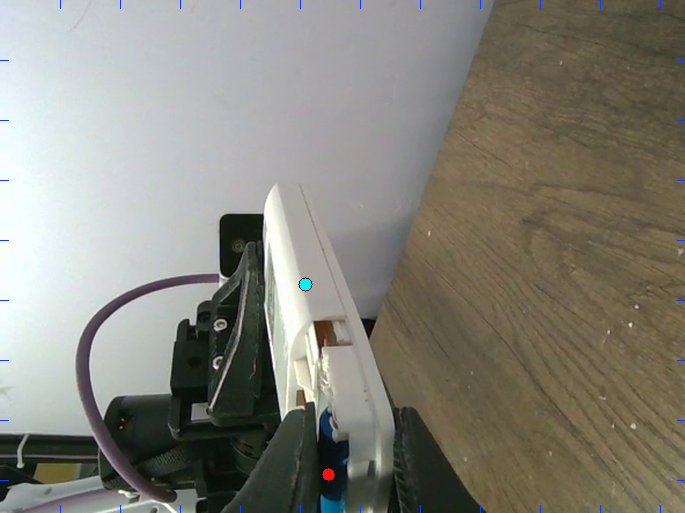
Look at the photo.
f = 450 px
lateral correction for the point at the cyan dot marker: Left.
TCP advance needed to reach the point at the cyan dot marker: 2.8 cm.
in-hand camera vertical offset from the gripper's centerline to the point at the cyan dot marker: Up: 2.1 cm.
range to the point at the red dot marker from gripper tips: 1.5 cm.
